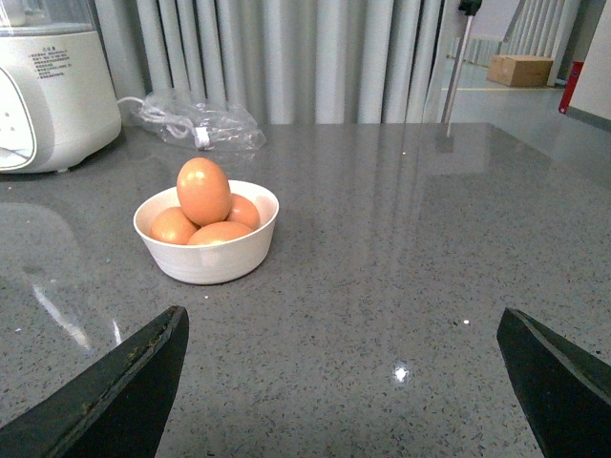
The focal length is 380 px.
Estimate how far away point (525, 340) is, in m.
0.089
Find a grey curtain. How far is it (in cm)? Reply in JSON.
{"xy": [287, 57], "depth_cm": 69.3}
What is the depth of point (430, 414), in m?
0.213
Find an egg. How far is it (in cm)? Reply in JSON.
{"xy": [202, 191], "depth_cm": 30.1}
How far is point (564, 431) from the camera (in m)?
0.078
